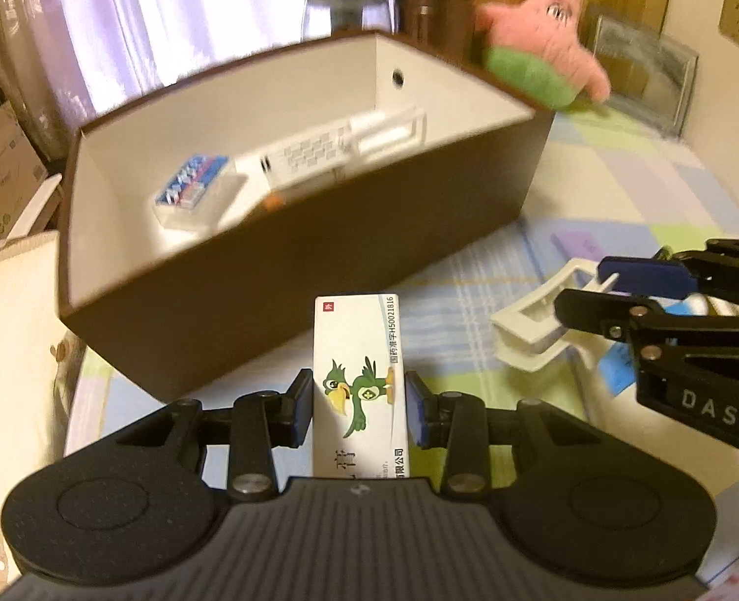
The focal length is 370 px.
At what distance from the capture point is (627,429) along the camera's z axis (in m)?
0.206

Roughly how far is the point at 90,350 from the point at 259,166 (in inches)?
9.89

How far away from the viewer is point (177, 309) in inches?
6.41

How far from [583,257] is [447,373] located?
17.8 cm

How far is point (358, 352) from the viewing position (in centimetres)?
15.1

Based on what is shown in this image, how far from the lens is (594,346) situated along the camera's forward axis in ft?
0.503

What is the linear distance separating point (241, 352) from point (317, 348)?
0.319ft

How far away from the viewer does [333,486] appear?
0.061 m

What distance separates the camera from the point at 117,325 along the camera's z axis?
14.5 cm

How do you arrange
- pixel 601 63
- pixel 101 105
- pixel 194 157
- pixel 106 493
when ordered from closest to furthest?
1. pixel 106 493
2. pixel 194 157
3. pixel 601 63
4. pixel 101 105

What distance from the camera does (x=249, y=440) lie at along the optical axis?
2.98 inches

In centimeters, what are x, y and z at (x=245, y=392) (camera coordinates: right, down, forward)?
(-8.2, 6.2, 22.9)

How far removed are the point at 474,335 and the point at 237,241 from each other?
175 millimetres

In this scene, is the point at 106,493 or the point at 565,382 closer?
the point at 106,493

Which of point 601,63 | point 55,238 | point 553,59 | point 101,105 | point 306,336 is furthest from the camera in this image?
point 101,105

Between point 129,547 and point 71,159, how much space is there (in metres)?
0.304

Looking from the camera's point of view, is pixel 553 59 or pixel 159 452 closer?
pixel 159 452

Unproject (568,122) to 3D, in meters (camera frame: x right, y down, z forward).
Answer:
(0.291, -0.254, 0.430)

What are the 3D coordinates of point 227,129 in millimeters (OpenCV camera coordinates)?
(-150, -181, 337)

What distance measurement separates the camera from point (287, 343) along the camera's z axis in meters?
0.250

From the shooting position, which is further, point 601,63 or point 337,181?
point 601,63

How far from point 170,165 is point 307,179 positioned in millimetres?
162

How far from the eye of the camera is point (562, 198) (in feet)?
1.106
